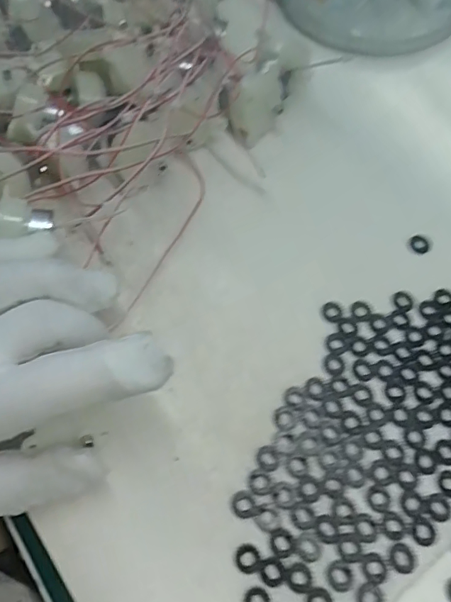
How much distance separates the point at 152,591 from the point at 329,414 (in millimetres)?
101

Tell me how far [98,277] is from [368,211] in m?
0.15

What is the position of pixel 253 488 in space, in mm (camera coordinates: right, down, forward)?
(11, 77, 219)

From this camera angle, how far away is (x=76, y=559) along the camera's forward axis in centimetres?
20.8

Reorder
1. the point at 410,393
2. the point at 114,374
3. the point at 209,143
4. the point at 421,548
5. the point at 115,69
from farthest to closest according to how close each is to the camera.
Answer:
the point at 209,143 > the point at 115,69 > the point at 410,393 > the point at 421,548 > the point at 114,374

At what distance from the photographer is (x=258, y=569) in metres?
0.21

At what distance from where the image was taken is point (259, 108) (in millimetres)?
280

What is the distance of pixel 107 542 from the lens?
0.688ft

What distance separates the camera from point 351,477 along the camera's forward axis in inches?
8.78

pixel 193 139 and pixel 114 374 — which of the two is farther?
pixel 193 139

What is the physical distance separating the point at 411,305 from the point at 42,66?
22.3 cm

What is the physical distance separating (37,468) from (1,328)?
0.183 feet

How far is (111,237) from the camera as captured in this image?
26.0 centimetres

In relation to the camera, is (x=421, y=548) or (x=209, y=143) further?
(x=209, y=143)

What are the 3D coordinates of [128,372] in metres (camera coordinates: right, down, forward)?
(-0.036, 0.026, 0.188)

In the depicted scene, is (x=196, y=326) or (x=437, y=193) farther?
(x=437, y=193)

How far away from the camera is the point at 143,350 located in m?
0.19

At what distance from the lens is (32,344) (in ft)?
0.65

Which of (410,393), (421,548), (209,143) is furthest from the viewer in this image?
(209,143)

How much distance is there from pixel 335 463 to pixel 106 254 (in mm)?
145

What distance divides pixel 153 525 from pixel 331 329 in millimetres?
117

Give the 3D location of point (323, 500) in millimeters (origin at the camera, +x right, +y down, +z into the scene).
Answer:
(39, 81, 218)

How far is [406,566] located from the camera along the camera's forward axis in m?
0.21
